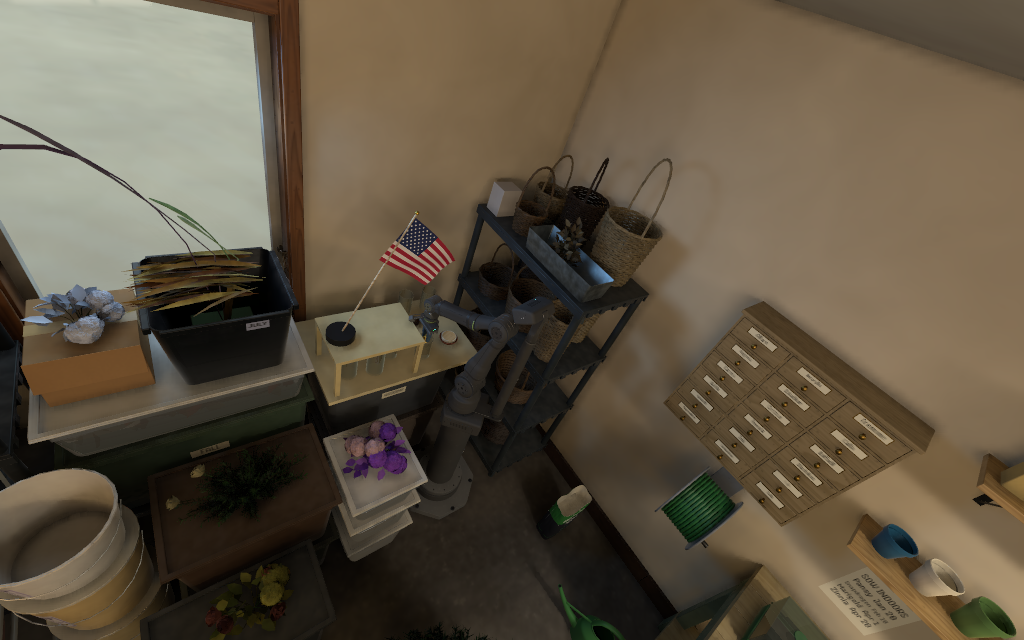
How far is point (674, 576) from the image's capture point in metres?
2.348

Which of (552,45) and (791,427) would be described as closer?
(791,427)

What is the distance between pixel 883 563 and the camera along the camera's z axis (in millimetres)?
1406

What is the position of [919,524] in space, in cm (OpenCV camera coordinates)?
(143.5, 72.0, 144.2)

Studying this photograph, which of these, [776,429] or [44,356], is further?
[776,429]

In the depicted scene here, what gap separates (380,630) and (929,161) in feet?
9.451

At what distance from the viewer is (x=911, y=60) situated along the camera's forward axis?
4.060 ft

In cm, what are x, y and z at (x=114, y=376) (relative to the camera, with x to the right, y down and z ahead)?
(-126.9, 18.0, 130.7)

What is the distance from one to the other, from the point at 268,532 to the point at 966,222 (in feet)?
8.239

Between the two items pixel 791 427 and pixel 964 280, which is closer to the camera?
pixel 964 280

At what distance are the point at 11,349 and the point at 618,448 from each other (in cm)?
270.2

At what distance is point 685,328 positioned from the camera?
1.989m

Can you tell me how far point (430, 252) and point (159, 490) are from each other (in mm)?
1341

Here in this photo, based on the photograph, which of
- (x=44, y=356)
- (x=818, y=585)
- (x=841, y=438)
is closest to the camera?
(x=44, y=356)

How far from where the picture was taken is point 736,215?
170.8cm

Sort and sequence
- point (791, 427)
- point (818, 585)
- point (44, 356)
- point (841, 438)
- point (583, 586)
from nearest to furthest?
point (44, 356) < point (841, 438) < point (791, 427) < point (818, 585) < point (583, 586)

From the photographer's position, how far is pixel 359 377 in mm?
1916

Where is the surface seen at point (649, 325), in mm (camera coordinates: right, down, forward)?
(720, 29, 2145)

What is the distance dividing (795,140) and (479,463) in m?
2.459

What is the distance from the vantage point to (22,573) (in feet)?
4.085

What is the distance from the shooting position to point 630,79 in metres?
1.955

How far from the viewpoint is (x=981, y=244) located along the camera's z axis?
3.943 ft

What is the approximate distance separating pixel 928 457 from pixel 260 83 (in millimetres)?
2622
